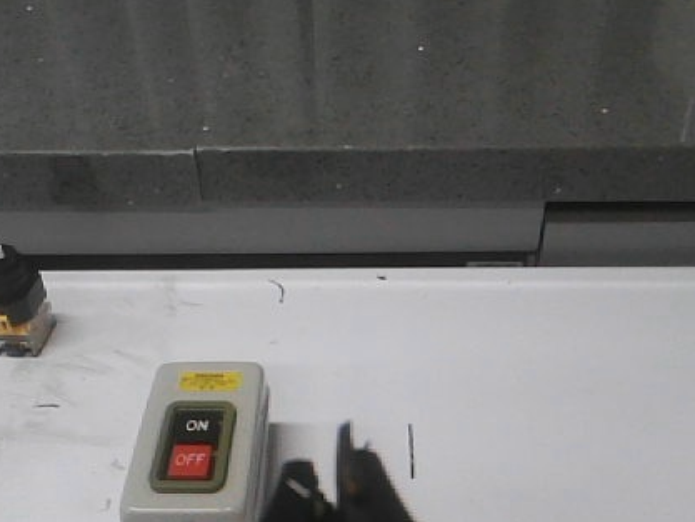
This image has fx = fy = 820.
please estimate depth for the surface at (64, 189)
Maybe 52.0 cm.

For this image, determine the depth of the surface at (25, 421).
The depth is 44.8 cm.

Under 20 cm from the camera, the surface at (70, 104)?
no

how far away is the surface at (635, 392) from the camera in this shot
Looks like 46.1 cm.

How far does the camera sit from the surface at (584, 237)?
Roughly 55.6 cm.

